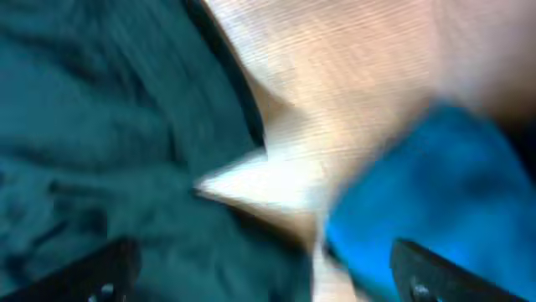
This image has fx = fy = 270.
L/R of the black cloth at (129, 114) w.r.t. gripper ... Left
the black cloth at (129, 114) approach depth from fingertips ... 12.9cm
